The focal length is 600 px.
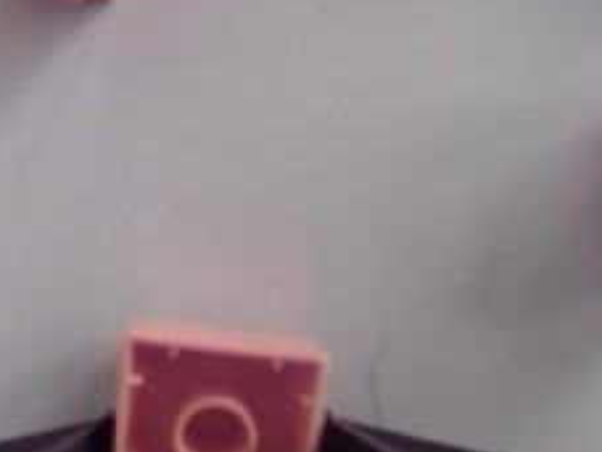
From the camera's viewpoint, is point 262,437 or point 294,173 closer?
point 262,437

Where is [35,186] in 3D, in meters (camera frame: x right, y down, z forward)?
(-0.050, -0.008, 0.107)

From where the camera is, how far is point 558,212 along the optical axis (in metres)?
0.121

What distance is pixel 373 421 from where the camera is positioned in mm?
114

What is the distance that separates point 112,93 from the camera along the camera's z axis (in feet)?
0.358

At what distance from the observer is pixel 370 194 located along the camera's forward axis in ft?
0.378

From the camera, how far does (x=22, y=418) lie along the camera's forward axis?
10.4 cm

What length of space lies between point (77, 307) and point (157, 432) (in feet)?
0.105

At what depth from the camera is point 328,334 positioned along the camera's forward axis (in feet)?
0.371

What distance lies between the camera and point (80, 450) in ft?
0.261

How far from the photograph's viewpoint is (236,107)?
0.369 feet

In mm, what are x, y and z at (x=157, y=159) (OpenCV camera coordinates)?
(-27, -13, 110)

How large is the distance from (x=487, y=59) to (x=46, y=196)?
94mm

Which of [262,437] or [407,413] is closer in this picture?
[262,437]

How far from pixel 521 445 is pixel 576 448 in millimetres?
16

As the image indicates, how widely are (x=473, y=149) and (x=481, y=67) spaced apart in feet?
0.059
